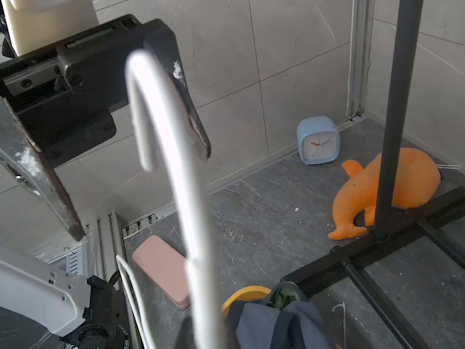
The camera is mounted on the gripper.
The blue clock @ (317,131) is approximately 9.2 cm in width.
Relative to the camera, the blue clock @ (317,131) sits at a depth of 70.3 cm.
